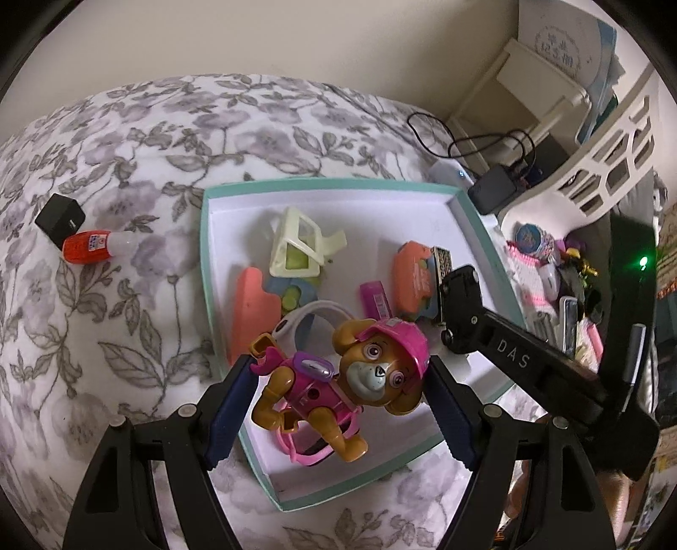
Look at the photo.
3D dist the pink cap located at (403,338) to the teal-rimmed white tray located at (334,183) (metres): 0.172
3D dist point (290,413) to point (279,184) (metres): 0.173
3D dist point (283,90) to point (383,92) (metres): 0.232
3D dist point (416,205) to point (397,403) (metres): 0.244
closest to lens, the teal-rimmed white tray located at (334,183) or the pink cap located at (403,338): pink cap
